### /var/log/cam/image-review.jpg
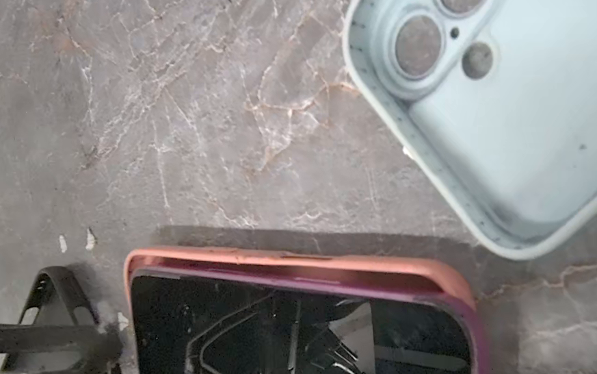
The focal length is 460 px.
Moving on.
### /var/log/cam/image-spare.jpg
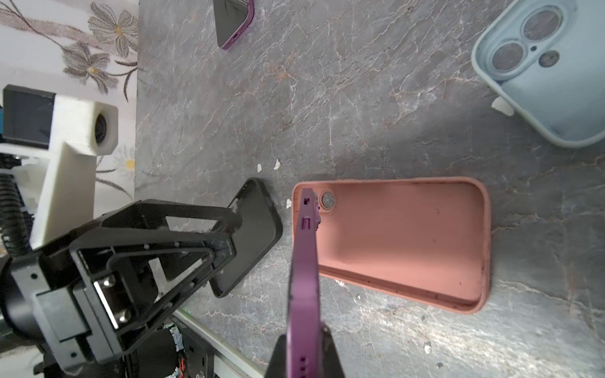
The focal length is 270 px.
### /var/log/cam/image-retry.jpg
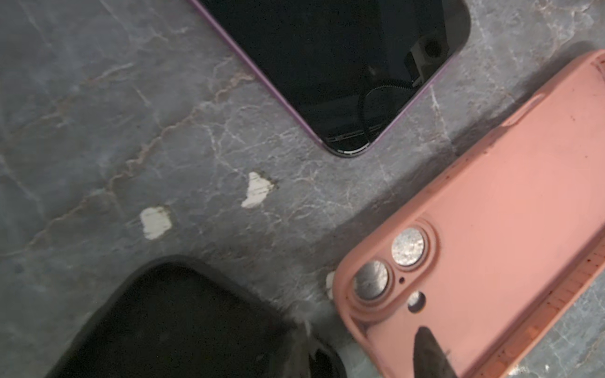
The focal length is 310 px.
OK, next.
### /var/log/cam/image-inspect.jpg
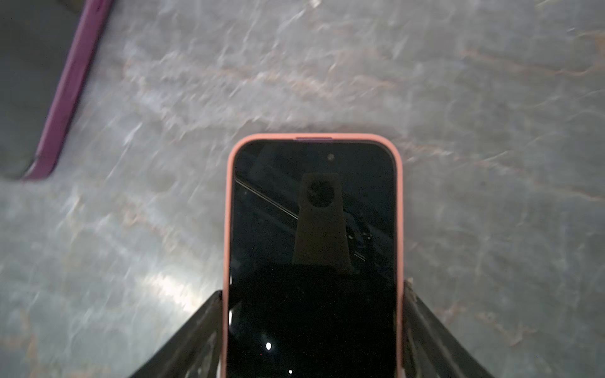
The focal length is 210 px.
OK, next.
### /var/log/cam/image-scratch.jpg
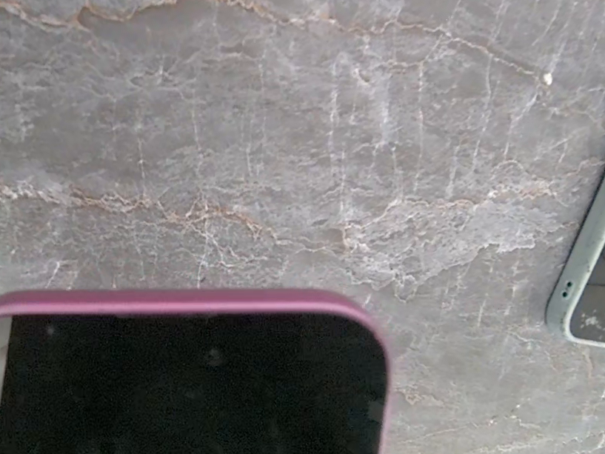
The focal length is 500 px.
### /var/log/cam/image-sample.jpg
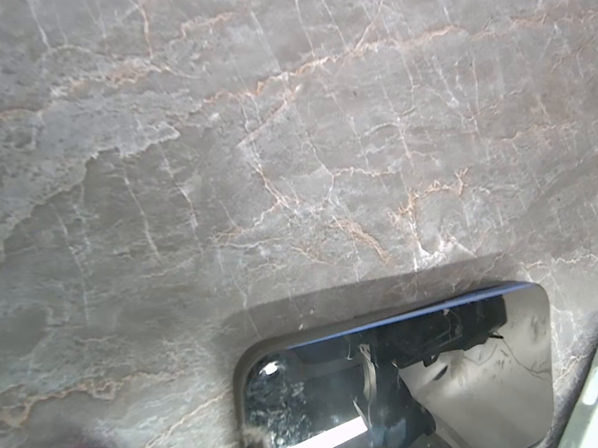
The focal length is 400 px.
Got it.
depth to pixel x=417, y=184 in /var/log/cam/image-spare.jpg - 18 centimeters
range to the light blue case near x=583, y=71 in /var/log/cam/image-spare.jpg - 13 centimeters
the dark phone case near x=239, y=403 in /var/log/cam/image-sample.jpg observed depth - 13 centimeters
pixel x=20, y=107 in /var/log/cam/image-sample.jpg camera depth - 13 centimeters
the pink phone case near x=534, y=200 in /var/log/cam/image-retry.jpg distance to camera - 12 centimeters
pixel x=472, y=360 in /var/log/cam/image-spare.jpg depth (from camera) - 16 centimeters
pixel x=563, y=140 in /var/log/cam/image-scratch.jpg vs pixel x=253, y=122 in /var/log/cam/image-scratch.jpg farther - Pixel x=563, y=140 in /var/log/cam/image-scratch.jpg
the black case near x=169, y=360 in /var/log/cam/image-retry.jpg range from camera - 10 centimeters
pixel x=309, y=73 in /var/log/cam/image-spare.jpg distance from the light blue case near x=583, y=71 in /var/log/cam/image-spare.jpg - 18 centimeters
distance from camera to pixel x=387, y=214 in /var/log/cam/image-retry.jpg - 11 centimeters
